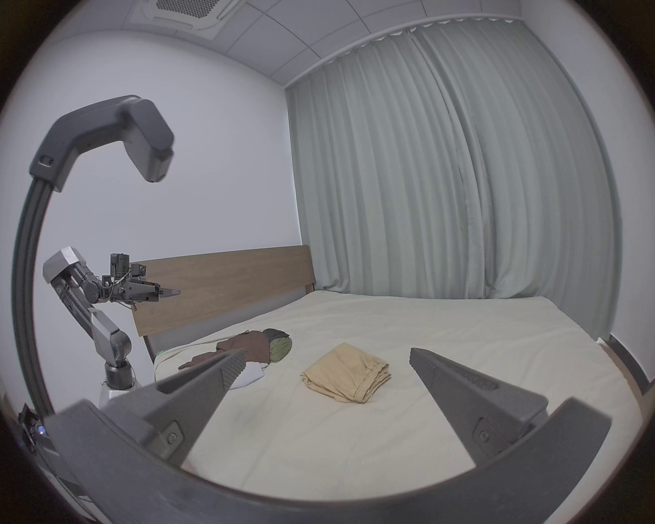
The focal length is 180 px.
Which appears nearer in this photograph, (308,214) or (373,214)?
(373,214)

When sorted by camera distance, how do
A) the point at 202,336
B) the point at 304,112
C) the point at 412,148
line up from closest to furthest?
1. the point at 202,336
2. the point at 412,148
3. the point at 304,112

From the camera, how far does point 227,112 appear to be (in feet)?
3.664

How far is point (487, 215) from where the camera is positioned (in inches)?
34.83

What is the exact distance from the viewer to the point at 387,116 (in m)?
1.153

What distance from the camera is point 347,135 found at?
1.398 meters

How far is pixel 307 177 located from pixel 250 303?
126.6 cm

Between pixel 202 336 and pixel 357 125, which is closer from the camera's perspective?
pixel 202 336

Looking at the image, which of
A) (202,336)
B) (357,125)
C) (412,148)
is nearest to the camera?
(202,336)

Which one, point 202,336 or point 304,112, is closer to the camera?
point 202,336

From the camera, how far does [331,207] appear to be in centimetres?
160.4

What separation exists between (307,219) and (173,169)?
119.7 cm

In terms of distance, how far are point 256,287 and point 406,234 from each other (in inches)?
47.03

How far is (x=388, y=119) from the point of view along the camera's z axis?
1.154 meters

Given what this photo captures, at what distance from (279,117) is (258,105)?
11.31 inches

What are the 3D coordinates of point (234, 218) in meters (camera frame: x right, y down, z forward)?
(-0.695, -0.331, 1.225)

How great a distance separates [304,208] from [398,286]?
3.710 feet

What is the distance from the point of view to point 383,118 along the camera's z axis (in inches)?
46.14

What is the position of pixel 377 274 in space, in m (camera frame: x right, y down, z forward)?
(0.424, 0.100, 1.447)

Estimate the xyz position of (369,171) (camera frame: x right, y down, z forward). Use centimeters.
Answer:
(35.0, -75.0, 133.8)

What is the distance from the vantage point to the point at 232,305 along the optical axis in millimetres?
1108

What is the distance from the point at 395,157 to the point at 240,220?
1.296m

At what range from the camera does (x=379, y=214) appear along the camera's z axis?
1370 millimetres
